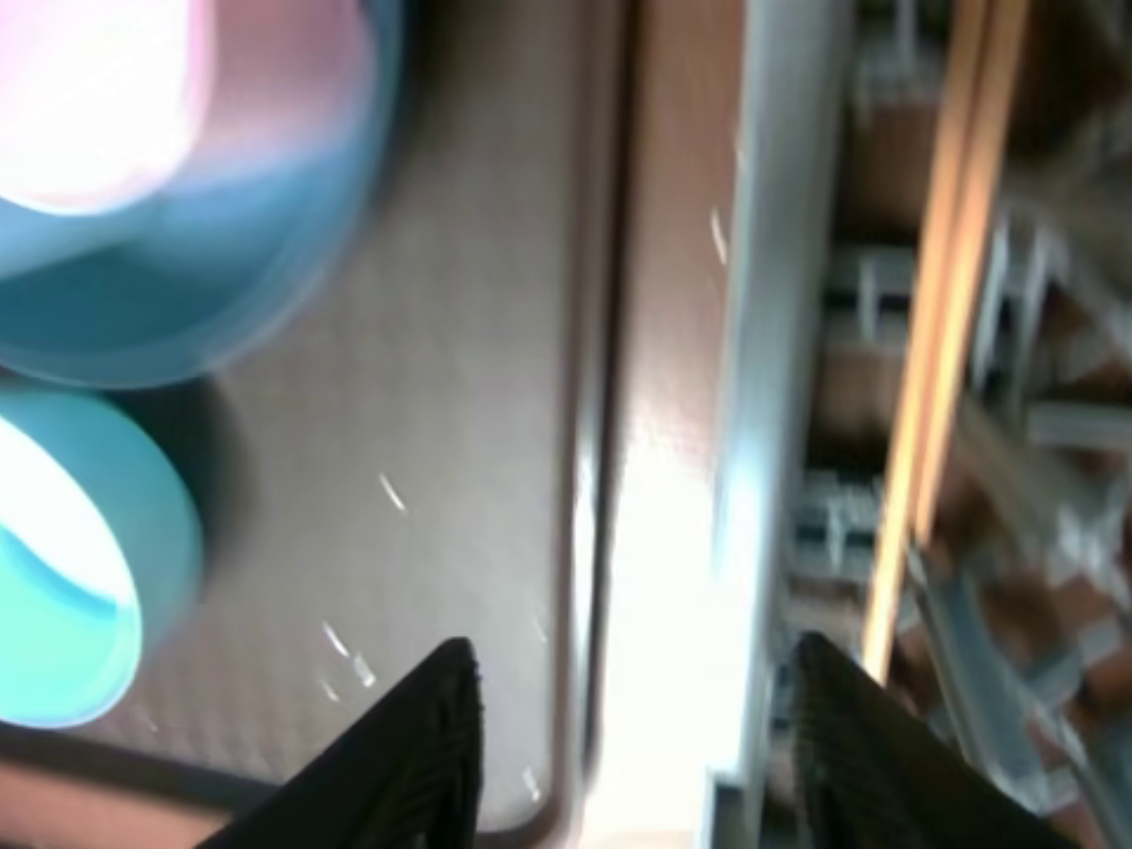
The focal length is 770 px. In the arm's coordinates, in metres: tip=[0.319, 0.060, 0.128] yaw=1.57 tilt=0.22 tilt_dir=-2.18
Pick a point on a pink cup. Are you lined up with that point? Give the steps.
Pink cup: pixel (83, 97)
Going straight down, the gripper lands at: (707, 401)
Offset right in the picture ~ -0.113 m
Offset up in the picture ~ 0.078 m
Picture right, in the arm's axes = (cos(yaw), sin(yaw)) = (cos(1.57), sin(1.57)) = (0.001, 1.000)
Picture up, in the arm's axes = (-sin(yaw), cos(yaw)) = (-1.000, 0.001)
Move = offset right * picture right + offset up * picture up = -0.113 * (0.001, 1.000) + 0.078 * (-1.000, 0.001) = (-0.078, -0.113) m
New position = tip + move = (0.319, 0.060) + (-0.078, -0.113) = (0.241, -0.053) m
Length of the move = sqrt((-0.078)**2 + (-0.113)**2) = 0.137 m
Lined up (within 0.02 m)? 0.137 >= 0.02, so no
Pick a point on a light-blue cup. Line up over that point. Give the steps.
Light-blue cup: pixel (36, 522)
Going straight down, the gripper lands at: (707, 401)
Offset right in the picture ~ -0.258 m
Offset up in the picture ~ -0.063 m
Picture right, in the arm's axes = (cos(yaw), sin(yaw)) = (cos(1.57), sin(1.57)) = (0.001, 1.000)
Picture up, in the arm's axes = (-sin(yaw), cos(yaw)) = (-1.000, 0.001)
Move = offset right * picture right + offset up * picture up = -0.258 * (0.001, 1.000) + (-0.063) * (-1.000, 0.001) = (0.063, -0.258) m
New position = tip + move = (0.319, 0.060) + (0.063, -0.258) = (0.382, -0.198) m
Length of the move = sqrt(0.063**2 + (-0.258)**2) = 0.266 m
Lined up already (within 0.02 m)? 0.266 >= 0.02, so no
